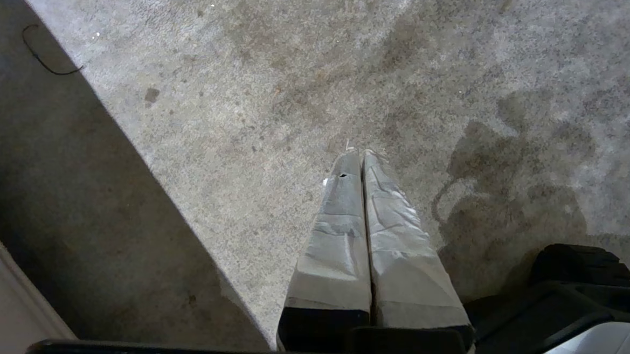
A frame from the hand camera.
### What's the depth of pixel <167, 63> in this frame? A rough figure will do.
52 cm

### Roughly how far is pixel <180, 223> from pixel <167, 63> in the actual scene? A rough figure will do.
24 cm

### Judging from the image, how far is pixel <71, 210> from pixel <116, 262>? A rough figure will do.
11 cm

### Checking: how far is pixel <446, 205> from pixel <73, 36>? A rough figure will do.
61 cm

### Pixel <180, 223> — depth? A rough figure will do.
55 cm

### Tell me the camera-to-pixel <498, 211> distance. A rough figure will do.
52 cm

